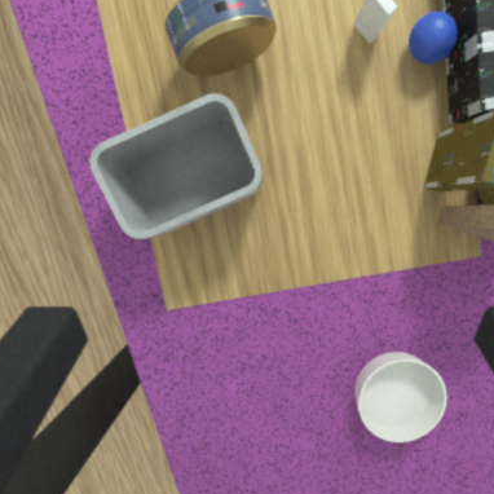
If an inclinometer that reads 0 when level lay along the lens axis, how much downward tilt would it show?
84 degrees

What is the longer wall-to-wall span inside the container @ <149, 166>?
11.1 centimeters

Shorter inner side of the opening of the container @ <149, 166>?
6.9 centimeters

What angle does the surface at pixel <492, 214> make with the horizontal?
90 degrees

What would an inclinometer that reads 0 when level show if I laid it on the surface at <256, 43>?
90 degrees

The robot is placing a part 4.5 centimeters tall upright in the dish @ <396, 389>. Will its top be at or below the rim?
no

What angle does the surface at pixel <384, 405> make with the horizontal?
0 degrees

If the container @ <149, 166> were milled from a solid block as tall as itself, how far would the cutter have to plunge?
6.6 centimeters

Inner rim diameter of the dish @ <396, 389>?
8.8 centimeters

